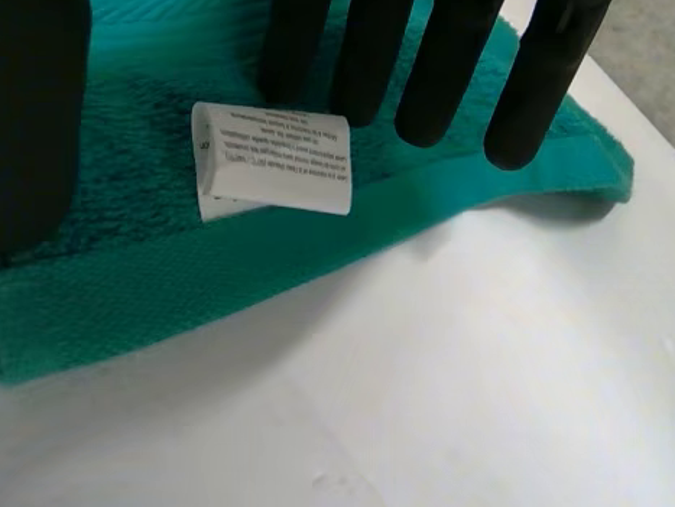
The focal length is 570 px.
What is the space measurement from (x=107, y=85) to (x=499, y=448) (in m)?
0.139

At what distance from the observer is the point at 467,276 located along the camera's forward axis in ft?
0.603

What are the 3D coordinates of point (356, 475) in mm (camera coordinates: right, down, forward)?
(4, 48, 127)

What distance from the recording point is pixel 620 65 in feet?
1.786

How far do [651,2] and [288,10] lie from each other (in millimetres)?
500

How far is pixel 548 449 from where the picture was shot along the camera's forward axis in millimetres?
170

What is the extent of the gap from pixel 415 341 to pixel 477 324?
2.9cm

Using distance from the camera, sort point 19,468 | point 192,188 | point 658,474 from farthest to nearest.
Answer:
point 658,474 > point 192,188 > point 19,468

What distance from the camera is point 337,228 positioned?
155 mm

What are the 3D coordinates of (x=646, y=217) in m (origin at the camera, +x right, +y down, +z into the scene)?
(0.175, -0.021, 0.329)

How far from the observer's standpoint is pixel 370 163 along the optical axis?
0.174 metres

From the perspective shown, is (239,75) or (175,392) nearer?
(175,392)

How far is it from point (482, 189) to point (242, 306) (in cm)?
11.1

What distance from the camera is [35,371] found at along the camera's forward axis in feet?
0.326

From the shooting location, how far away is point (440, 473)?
14.2cm

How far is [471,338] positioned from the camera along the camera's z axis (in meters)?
0.172

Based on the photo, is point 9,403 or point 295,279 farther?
point 295,279
